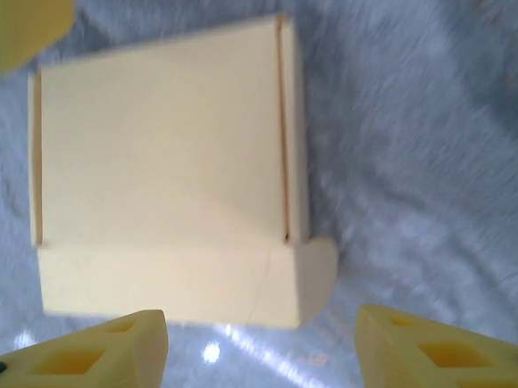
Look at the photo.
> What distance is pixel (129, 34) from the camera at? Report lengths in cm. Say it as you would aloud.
twenty-three centimetres
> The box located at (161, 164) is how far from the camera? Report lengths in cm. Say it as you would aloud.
seventeen centimetres
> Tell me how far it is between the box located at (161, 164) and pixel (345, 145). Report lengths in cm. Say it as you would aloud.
ten centimetres
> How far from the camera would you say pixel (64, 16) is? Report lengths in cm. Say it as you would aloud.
twelve centimetres
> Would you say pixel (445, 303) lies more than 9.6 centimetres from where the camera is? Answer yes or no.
yes
